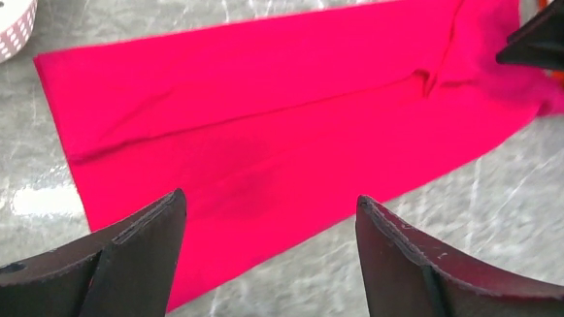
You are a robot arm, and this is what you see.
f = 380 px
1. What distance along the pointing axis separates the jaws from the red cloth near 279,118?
The red cloth near 279,118: 8.4 in.
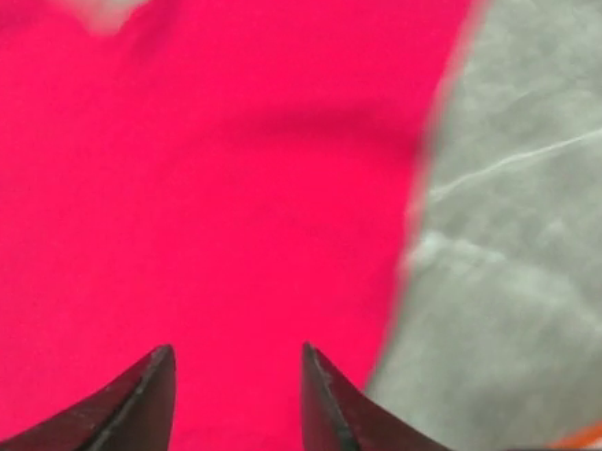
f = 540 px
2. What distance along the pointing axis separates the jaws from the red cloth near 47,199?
The red cloth near 47,199: 6.9 in.
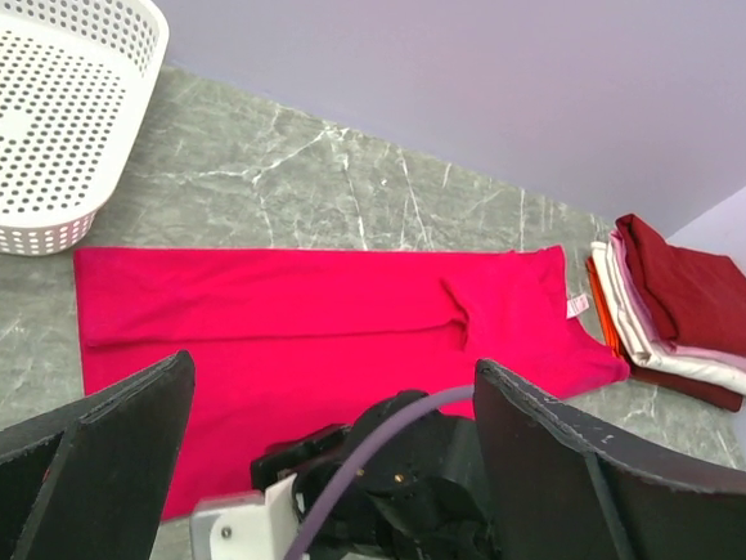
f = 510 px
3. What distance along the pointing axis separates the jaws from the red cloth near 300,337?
The red cloth near 300,337: 9.2 in.
